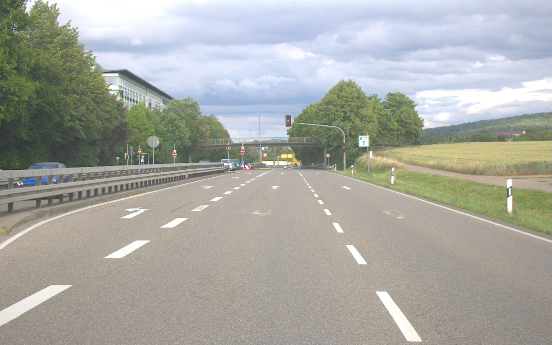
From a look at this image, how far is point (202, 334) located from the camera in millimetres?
8349

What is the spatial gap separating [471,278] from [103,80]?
69640 mm

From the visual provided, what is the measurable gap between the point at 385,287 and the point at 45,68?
6217 centimetres

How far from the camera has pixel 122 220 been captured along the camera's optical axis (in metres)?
23.2

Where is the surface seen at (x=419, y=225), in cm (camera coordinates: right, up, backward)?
(321, -124, -2172)

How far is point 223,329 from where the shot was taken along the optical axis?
28.4 feet

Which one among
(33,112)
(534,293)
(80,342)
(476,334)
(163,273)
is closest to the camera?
(80,342)

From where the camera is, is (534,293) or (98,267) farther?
(98,267)

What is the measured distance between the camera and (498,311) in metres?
9.70

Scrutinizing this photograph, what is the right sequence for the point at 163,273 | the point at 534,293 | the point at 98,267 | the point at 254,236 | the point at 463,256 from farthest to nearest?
1. the point at 254,236
2. the point at 463,256
3. the point at 98,267
4. the point at 163,273
5. the point at 534,293

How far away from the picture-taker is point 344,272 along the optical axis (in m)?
12.9

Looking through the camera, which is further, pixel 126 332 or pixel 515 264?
pixel 515 264

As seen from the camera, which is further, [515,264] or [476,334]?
[515,264]

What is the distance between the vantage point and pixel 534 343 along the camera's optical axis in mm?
8186

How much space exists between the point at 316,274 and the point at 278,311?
9.97 ft

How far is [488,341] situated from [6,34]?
171ft

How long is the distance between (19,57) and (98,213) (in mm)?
34492

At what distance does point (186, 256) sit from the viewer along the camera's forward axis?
15000 mm

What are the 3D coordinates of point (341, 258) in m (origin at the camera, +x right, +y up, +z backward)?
(1.00, -1.33, -14.70)

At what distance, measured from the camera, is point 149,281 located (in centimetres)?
1191

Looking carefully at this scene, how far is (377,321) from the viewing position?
9120mm

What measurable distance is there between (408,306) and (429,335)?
5.16 feet

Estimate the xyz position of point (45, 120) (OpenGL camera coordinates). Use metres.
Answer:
(-16.40, 3.49, -70.65)
